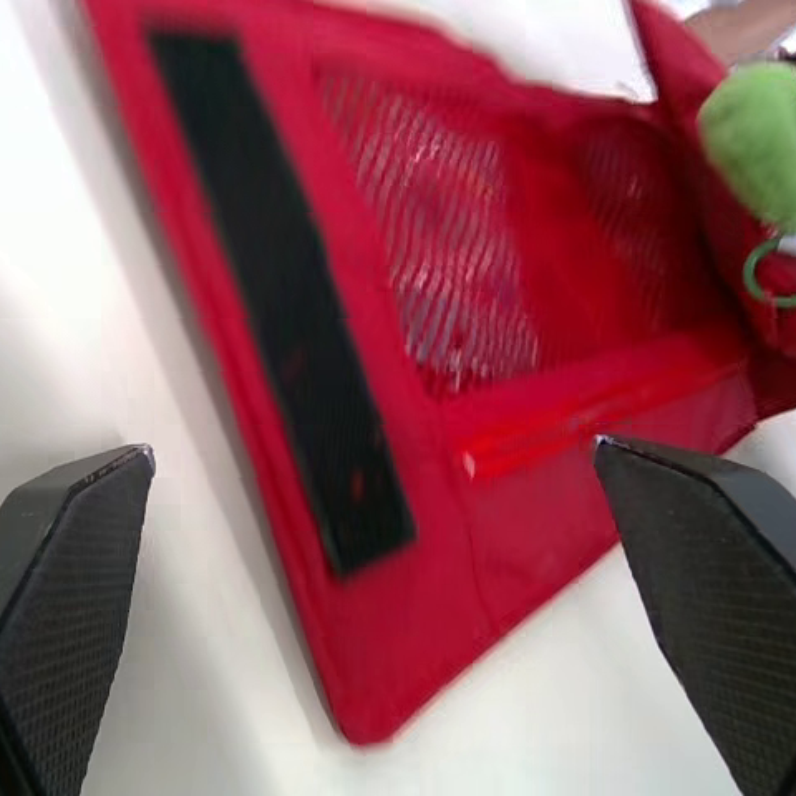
Lengthwise, the black strip comes in at around 10.7 centimetres.
